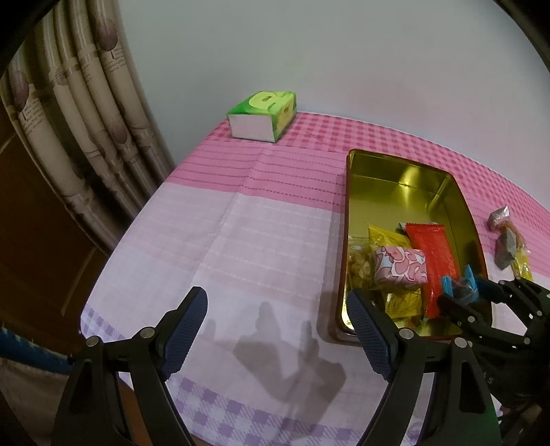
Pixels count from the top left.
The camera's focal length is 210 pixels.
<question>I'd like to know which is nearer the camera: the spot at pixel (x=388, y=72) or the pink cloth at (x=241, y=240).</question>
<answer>pink cloth at (x=241, y=240)</answer>
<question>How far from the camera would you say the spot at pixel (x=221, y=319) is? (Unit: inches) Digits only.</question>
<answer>7.6</answer>
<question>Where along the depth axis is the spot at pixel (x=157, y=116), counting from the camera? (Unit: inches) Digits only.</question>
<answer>22.7</answer>
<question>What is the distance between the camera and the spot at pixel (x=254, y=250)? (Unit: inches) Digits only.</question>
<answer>9.4</answer>
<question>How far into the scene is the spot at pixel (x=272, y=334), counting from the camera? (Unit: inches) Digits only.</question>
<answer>7.2</answer>
